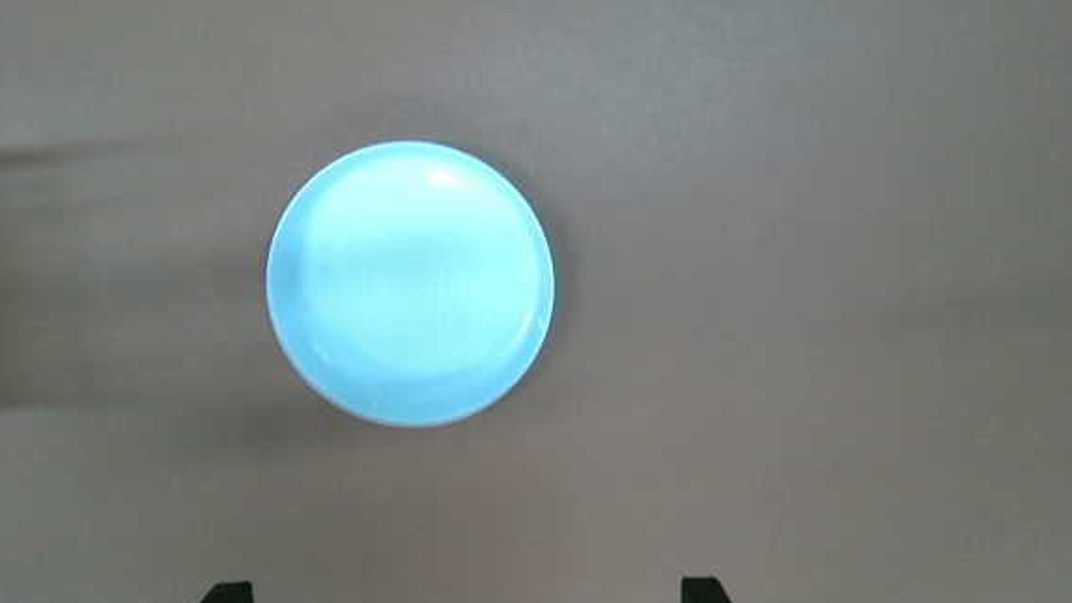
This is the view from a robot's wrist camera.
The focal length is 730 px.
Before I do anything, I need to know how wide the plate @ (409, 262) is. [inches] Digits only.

7.3

